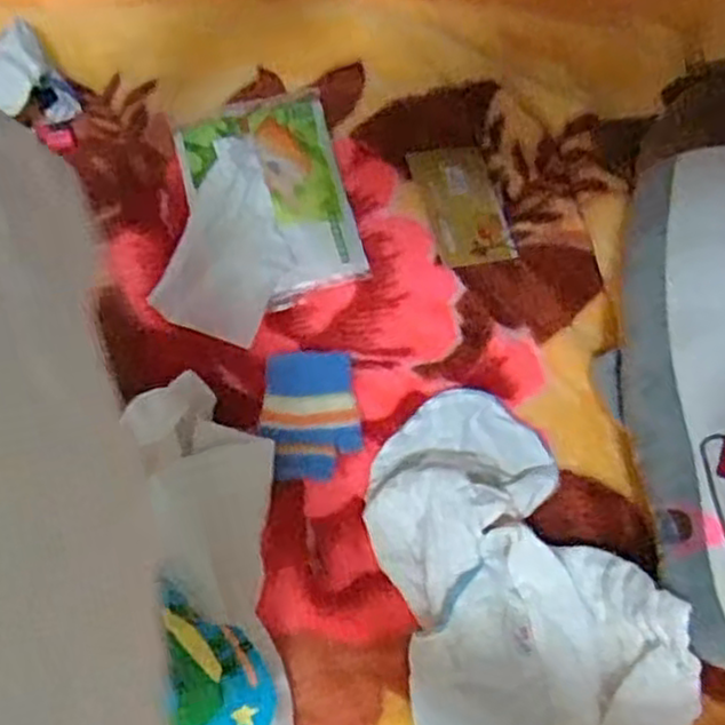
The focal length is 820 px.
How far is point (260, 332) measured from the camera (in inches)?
20.58

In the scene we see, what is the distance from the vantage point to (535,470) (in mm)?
501

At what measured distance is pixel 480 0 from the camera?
2.046 ft

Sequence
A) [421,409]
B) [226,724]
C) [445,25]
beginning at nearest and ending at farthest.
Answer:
[226,724]
[421,409]
[445,25]

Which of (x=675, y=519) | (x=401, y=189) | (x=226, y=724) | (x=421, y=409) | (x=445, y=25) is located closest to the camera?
(x=226, y=724)

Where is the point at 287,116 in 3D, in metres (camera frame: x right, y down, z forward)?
(-0.050, -0.165, 0.563)

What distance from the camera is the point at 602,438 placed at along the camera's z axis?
0.522 meters

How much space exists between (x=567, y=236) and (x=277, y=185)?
0.649 ft

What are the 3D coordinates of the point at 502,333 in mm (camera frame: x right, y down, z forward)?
(91, -19, 535)

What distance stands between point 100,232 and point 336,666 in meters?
0.315

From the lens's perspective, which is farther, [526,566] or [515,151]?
[515,151]

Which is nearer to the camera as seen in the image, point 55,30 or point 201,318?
point 201,318

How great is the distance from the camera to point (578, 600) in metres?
0.460

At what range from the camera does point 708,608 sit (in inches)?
16.25

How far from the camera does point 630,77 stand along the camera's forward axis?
24.48 inches

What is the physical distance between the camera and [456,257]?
0.540 meters

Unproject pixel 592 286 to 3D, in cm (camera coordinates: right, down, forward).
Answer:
(15.3, -5.0, 54.8)

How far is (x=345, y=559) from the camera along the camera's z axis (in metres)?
0.478

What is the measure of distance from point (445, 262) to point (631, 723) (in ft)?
0.974

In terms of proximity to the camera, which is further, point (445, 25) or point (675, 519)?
point (445, 25)

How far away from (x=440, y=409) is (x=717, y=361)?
15.8 cm

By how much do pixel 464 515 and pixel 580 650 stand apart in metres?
0.104

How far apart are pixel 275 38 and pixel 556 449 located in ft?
1.184
